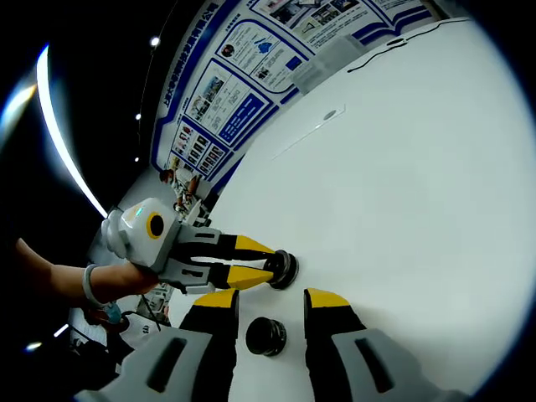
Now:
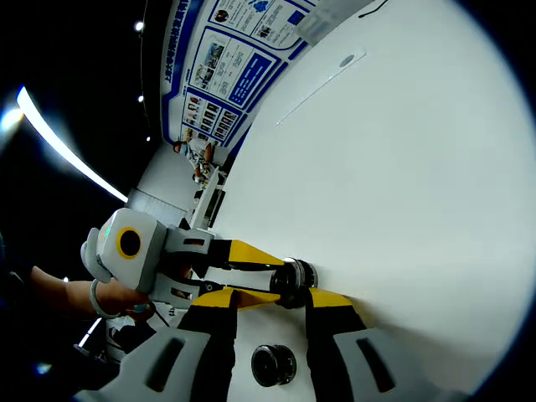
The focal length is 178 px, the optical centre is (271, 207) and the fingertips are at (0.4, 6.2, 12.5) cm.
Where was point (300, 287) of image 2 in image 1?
[287, 271]
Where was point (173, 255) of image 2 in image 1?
[185, 244]
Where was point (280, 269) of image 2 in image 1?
[271, 257]
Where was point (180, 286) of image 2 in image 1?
[191, 267]
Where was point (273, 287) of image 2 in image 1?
[266, 268]
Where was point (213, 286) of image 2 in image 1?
[222, 267]
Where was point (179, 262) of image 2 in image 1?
[190, 250]
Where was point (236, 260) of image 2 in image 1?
[241, 248]
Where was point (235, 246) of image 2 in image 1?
[240, 239]
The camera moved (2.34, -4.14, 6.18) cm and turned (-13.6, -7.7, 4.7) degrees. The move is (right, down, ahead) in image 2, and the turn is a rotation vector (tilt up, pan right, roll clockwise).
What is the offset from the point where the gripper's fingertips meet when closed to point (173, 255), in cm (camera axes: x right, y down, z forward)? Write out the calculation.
Same point in image 1: (185, 244)
Lens distortion: noticeable, but triangulation still works here
Without the rotation = (185, 244) rotated by (13.6, 7.7, -4.7) degrees = (216, 206)
Parallax in y = 206 − 255 = -49 px
Pixels from centre = 206 − 207 = -1 px
Depth = (focal length × move down − pixels from centre × move ahead) ÷ parallax = (178 × (-4.14) − (-1) × 6.18) ÷ (-49) = (-736.92 − (-6.18)) ÷ (-49) = -730.74 ÷ (-49) = 14.9 cm
Right of the camera ≈ -9.4 cm
Down from the camera ≈ 4.6 cm
Offset = (right, down, depth) − fingertips = (-9.4, 4.6, 14.9) − (0.4, 6.2, 12.5) = (-9.8, -1.6, 2.4) cm
If I closed now, would that point be between the fingertips? no
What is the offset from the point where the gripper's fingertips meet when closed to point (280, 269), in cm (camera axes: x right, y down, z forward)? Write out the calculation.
Same point in image 1: (271, 257)
Lens distortion: small
Without the rotation = (271, 257) rotated by (13.6, 7.7, -4.7) degrees = (297, 213)
Parallax in y = 213 − 269 = -56 px
Pixels from centre = 213 − 207 = 6 px
Depth = (focal length × move down − pixels from centre × move ahead) ÷ parallax = (178 × (-4.14) − 6 × 6.18) ÷ (-56) = (-736.92 − 37.08) ÷ (-56) = -774 ÷ (-56) = 13.8 cm
Right of the camera ≈ 0.7 cm
Down from the camera ≈ 5.0 cm
Offset = (right, down, depth) − fingertips = (0.7, 5.0, 13.8) − (0.4, 6.2, 12.5) = (0.3, -1.2, 1.3) cm
If I closed now, would that point be between the fingertips? maybe
